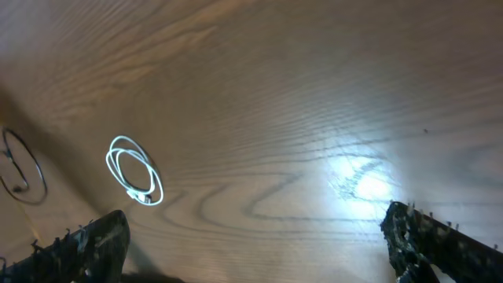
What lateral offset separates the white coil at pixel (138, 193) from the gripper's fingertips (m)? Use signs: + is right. -0.200
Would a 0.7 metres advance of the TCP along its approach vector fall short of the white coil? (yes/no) no
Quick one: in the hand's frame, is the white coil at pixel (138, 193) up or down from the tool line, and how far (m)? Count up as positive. -0.205
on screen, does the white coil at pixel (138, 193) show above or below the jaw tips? above
